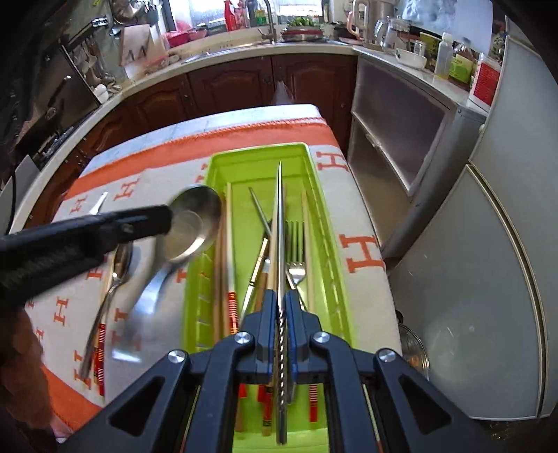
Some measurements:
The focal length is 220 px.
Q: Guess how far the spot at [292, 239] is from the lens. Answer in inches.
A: 8.3
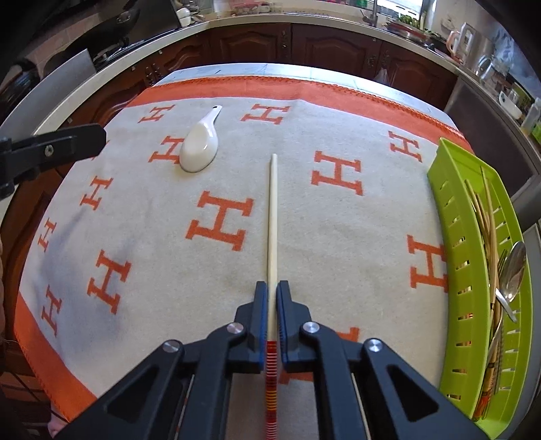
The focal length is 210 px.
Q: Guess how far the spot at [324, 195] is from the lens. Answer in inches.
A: 6.4
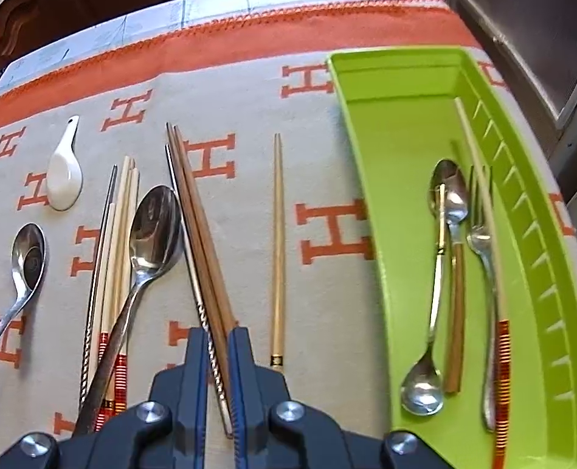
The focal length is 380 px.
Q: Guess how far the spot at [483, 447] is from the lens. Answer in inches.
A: 6.6
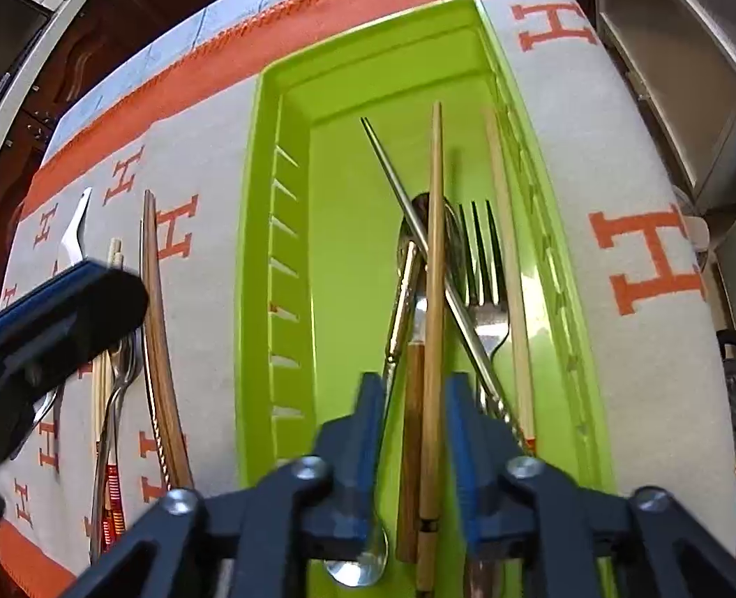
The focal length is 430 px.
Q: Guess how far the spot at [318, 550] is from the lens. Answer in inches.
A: 2.8
